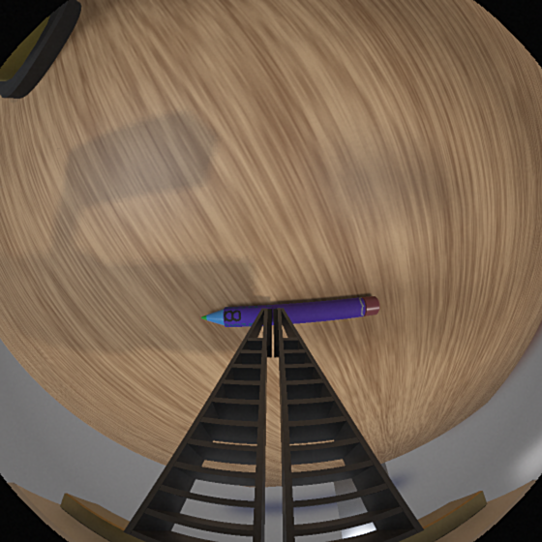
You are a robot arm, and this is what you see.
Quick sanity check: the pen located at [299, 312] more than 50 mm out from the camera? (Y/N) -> Y.
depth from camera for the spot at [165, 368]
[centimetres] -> It's about 14.0 cm away.
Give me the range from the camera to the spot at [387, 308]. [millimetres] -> Close to 119 mm.
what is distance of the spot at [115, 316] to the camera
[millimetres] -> About 116 mm from the camera.
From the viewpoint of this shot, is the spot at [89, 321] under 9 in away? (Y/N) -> Y.
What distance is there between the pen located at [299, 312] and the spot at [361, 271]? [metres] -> Around 0.040 m.
